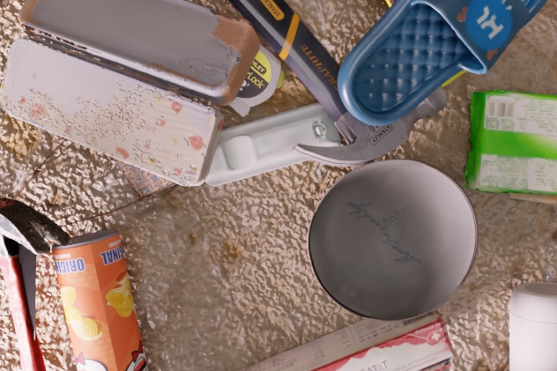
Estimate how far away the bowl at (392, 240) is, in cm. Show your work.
Edge pixels: (307, 240), (477, 240)
Physical span parallel to the image plane ≈ 15.5 cm
Span in the image = 477 − 307 = 170 px
Focal length ≈ 810 px
Depth = focal length × physical span ÷ span in the image = 810 × 15.5 ÷ 170 = 73.9 cm
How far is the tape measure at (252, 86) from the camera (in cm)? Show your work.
Edge pixels: (275, 56), (241, 116)
Physical span parallel to the image plane ≈ 6.5 cm
Span in the image = √((275 − 241)² + (116 − 56)²) = 69 px
Depth = focal length × physical span ÷ span in the image = 810 × 6.5 ÷ 69 = 76.3 cm
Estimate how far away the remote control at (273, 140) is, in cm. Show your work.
Edge pixels: (205, 176), (340, 137)
Physical span parallel to the image plane ≈ 13.1 cm
Span in the image = √((340 − 205)² + (176 − 137)²) = 141 px
Depth = focal length × physical span ÷ span in the image = 810 × 13.1 ÷ 141 = 75.3 cm
